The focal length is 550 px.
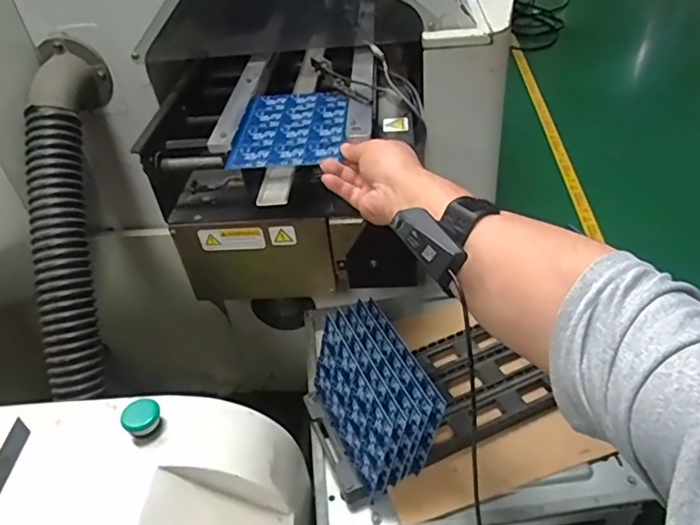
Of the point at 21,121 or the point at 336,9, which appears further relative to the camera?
the point at 336,9

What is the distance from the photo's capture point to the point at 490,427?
73.9 cm

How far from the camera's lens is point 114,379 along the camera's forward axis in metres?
1.28

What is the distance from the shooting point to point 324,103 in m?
0.74

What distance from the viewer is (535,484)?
0.68 meters

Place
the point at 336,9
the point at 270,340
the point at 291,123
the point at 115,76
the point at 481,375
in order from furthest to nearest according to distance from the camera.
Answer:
the point at 270,340 > the point at 336,9 > the point at 115,76 > the point at 481,375 > the point at 291,123

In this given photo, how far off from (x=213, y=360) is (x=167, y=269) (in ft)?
0.94

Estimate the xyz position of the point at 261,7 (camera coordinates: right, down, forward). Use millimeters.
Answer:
(-185, -534, 1144)

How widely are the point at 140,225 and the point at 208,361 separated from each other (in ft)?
1.26

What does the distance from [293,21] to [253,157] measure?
61.5 cm

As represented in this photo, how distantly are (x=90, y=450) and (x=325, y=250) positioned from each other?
425mm

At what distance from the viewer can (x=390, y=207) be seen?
1.795ft

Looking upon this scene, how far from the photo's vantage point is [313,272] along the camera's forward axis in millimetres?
884

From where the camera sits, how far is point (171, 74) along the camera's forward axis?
0.91 metres

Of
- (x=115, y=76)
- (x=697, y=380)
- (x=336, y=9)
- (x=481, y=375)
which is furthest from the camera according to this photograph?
(x=336, y=9)

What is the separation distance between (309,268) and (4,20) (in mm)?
573

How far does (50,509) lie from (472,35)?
780 mm

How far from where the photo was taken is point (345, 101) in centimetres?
73.1

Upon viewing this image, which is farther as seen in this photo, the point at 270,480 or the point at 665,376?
the point at 270,480

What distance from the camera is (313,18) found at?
3.643 ft

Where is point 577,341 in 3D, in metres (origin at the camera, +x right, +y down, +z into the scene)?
(0.153, 0.053, 0.368)

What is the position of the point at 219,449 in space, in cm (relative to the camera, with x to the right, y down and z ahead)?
(-13.4, 19.2, 56.2)

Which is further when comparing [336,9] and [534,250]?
[336,9]
